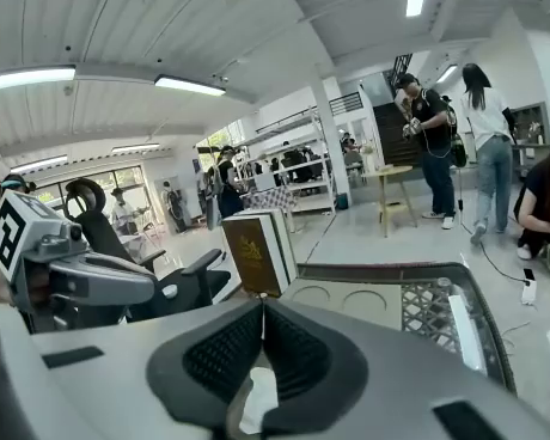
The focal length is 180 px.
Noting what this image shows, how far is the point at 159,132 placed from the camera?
364.6cm

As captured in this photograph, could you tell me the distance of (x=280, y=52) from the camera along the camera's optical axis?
2180mm

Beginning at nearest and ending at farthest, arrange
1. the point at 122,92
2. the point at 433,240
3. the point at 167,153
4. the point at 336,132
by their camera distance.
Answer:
1. the point at 433,240
2. the point at 122,92
3. the point at 336,132
4. the point at 167,153

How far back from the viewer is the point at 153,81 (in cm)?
175.4

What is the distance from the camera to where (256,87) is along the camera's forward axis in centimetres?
320.7

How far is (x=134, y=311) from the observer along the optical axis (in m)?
0.71

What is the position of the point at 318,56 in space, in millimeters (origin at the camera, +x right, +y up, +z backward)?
(760, 2702, -2333)

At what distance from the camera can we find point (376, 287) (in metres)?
0.33

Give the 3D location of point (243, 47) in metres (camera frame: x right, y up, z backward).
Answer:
(-0.418, 2.416, -1.897)

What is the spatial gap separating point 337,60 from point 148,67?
3165 mm

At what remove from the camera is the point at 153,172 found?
4.81 metres

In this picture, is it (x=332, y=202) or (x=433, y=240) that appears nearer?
(x=433, y=240)

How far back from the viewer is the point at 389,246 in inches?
66.41

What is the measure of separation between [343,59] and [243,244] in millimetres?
3900

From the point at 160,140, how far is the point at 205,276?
16.123ft

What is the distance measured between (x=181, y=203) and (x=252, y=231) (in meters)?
5.64

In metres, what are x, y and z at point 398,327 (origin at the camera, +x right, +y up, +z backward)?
(0.192, -0.167, -0.229)

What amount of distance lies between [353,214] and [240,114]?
3480 mm

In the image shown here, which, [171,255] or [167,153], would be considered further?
[167,153]

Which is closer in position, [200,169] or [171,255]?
[171,255]

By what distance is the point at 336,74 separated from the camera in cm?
278.5

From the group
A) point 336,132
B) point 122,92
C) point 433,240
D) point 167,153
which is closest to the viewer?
point 433,240

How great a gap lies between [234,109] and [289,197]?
2.97 meters
